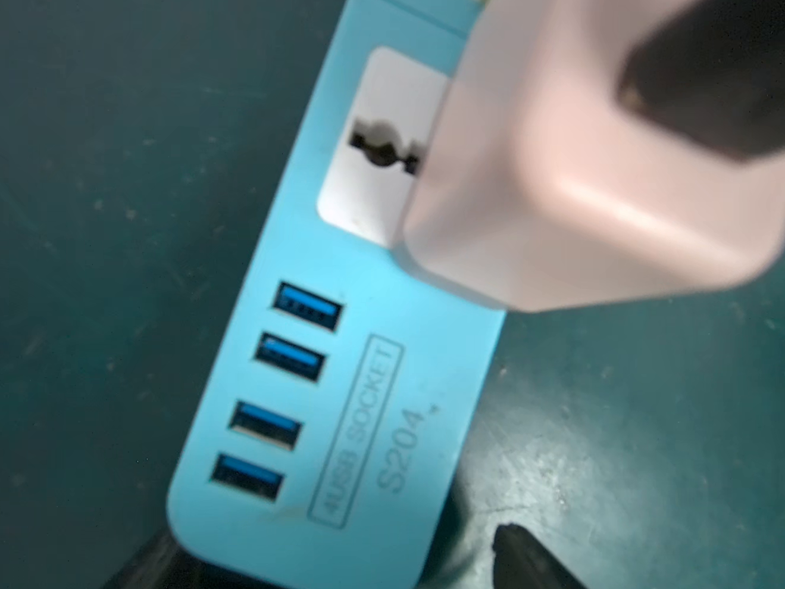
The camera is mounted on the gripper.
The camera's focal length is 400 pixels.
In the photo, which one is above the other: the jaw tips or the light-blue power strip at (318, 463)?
In the photo, the light-blue power strip at (318, 463) is above the jaw tips.
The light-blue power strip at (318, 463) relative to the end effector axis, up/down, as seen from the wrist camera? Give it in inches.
1.3 inches up in the tool frame.
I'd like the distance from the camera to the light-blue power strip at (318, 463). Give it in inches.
It's roughly 2.9 inches from the lens.
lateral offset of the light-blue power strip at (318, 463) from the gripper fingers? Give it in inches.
0.2 inches to the left or so.
